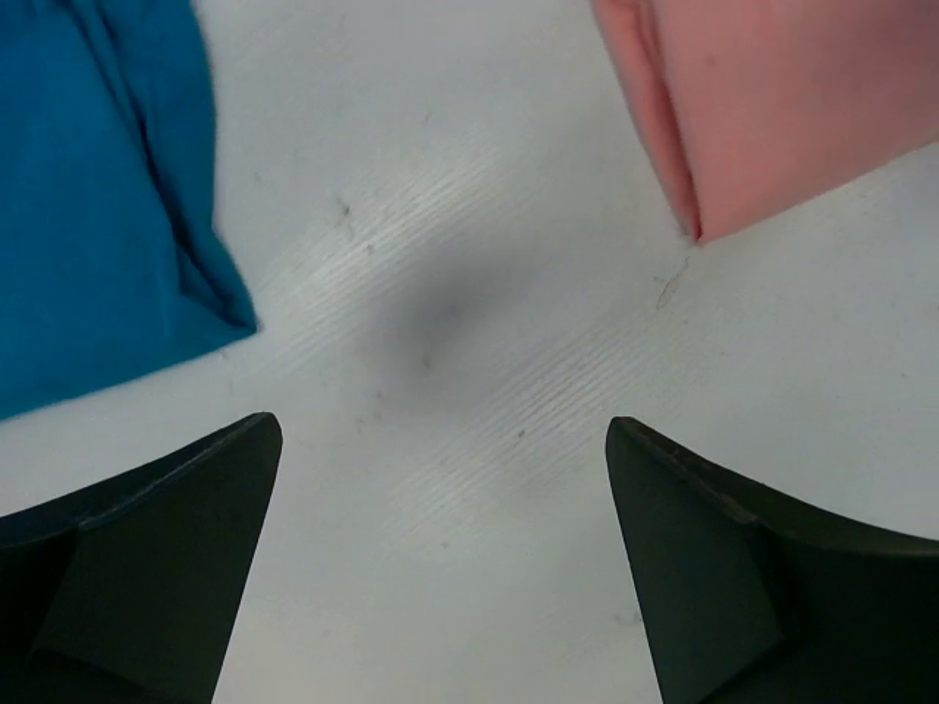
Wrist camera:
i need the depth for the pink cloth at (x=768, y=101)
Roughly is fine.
25 centimeters.
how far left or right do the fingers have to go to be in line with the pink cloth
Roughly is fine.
Right 14 centimeters.
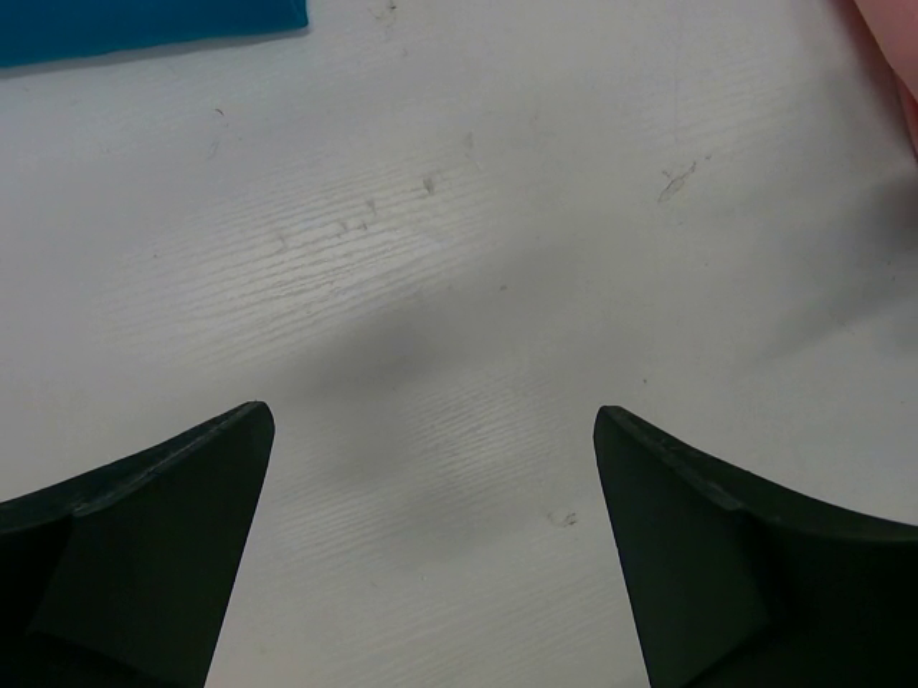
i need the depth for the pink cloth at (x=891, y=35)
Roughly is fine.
29 centimeters.
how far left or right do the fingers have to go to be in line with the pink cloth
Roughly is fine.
Right 23 centimeters.
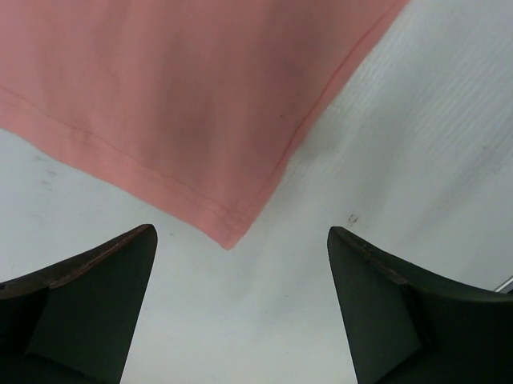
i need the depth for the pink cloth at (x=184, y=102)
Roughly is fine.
16 centimeters.
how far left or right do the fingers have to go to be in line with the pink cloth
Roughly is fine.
Left 3 centimeters.
